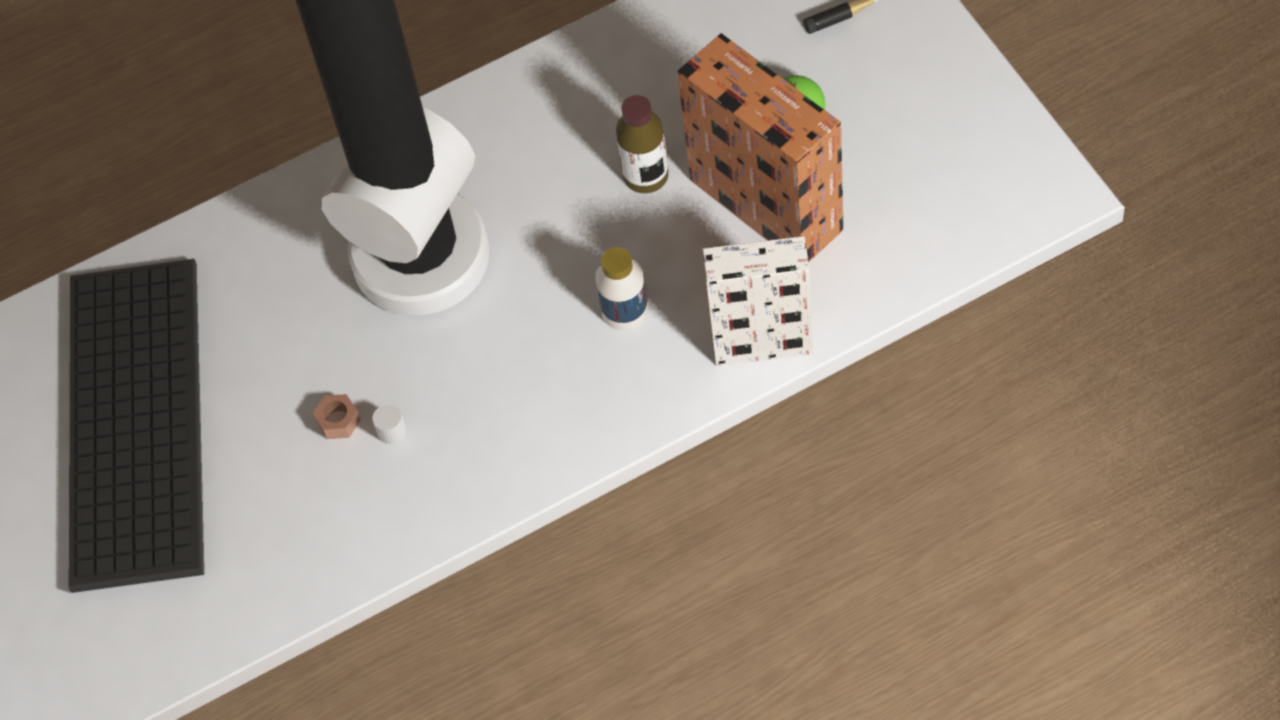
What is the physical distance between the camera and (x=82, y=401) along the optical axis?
2521 mm

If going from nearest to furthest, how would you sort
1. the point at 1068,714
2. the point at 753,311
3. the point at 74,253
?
the point at 753,311 → the point at 1068,714 → the point at 74,253

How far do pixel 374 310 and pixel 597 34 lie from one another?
1.325ft

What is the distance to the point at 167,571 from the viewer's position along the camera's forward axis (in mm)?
2422

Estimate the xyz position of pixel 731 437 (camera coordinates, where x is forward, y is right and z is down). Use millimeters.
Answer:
(3239, 118, 100)

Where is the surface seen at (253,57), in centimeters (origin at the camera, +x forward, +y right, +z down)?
(360.8, -55.3, -43.3)

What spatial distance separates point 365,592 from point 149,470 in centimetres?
25.6

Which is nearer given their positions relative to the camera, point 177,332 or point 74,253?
point 177,332

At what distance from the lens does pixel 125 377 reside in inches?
99.63

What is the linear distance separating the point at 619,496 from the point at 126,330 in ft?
2.769

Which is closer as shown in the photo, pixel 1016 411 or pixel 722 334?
pixel 722 334

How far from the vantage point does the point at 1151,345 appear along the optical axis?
3.255 meters

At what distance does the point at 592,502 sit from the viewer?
3.210 metres

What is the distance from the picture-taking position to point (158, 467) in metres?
2.476

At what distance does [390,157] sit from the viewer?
2.363 metres

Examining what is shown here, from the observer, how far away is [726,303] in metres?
2.397

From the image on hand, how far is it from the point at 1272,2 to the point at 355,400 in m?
1.622
